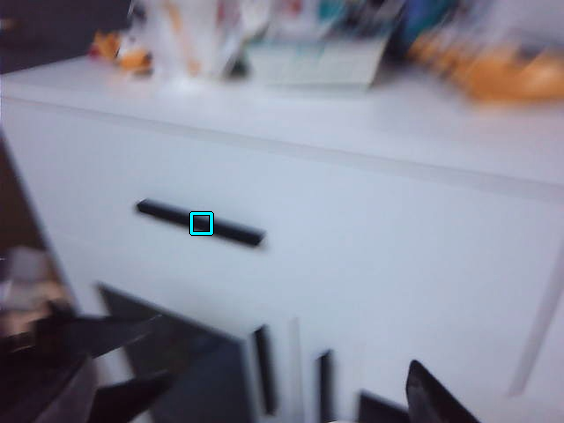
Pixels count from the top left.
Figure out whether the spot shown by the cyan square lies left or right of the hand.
left

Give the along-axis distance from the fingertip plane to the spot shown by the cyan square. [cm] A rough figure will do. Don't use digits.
twenty-six centimetres

